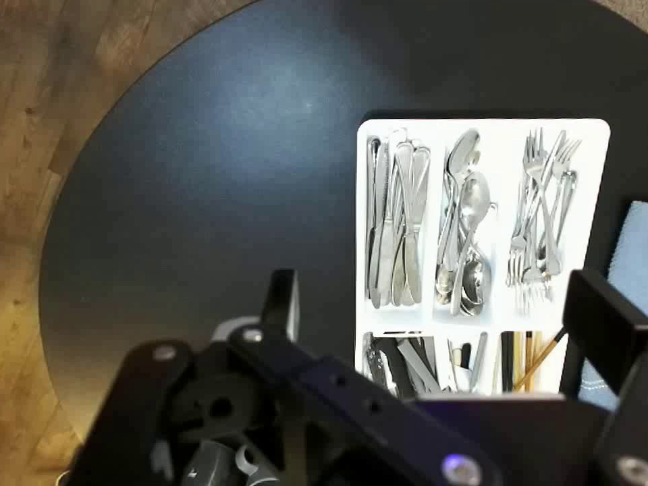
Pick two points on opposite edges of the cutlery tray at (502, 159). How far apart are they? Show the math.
Real size ≈ 29.2 cm
Edge pixels: (356, 255), (584, 257)
Size in the image = sqrt((584 - 356)^2 + (257 - 255)^2) = 228 px
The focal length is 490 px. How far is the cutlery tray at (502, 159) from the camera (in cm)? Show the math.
Depth = focal length * real size / size in the image = 490 * 29.2 / 228 = 62.8 cm
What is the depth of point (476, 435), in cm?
8.7
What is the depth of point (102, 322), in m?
0.706
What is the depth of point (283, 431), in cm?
10.1
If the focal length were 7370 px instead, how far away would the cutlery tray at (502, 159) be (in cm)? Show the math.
Depth = focal length * real size / size in the image = 7370 * 29.2 / 228 = 943.9 cm
